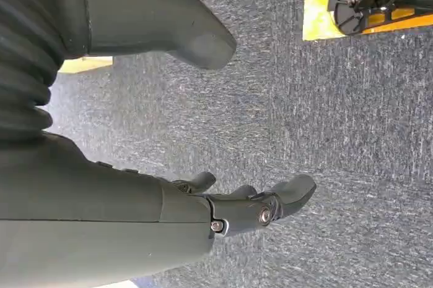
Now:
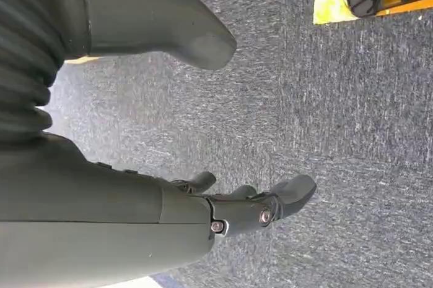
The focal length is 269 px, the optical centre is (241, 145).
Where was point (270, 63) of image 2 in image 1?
[261, 77]
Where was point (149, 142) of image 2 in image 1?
[142, 152]
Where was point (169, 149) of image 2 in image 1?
[162, 160]
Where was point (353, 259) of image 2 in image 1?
[343, 271]
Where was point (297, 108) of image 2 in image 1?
[287, 121]
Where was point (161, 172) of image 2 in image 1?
hidden
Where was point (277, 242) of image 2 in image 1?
[268, 254]
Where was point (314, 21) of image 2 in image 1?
[304, 38]
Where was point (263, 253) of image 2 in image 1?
[254, 265]
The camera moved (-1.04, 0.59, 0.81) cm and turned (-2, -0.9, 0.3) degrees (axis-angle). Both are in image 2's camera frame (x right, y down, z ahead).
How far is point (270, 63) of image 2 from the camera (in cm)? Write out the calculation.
Same point in image 1: (261, 77)
Lens distortion: small
Without the rotation = (261, 77) rotated by (2, 0.9, -0.3) degrees = (265, 67)
Disparity in x = 265 − 270 = -5 px, too small to triangulate
Depth ≈ 66.3 cm
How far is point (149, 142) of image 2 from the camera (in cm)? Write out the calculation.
Same point in image 1: (142, 152)
Lens distortion: small
Without the rotation = (142, 152) rotated by (2, 0.9, -0.3) degrees = (147, 143)
Disparity in x = 147 − 149 = -2 px, too small to triangulate
Depth ≈ 108.7 cm
